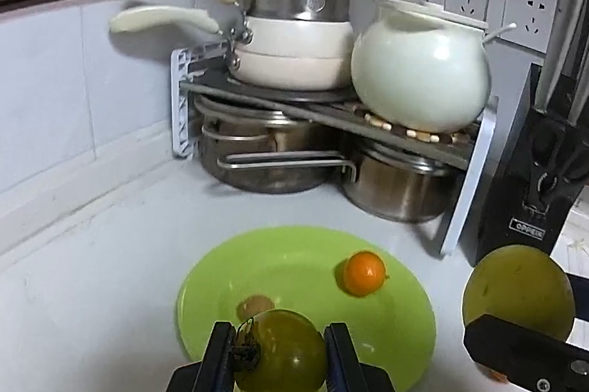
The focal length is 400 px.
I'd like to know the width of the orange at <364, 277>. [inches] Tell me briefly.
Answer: Around 1.7in across.
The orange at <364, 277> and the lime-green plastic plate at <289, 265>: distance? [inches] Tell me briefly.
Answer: The distance is about 3.2in.
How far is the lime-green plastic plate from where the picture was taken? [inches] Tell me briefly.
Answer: Close to 15.4in.
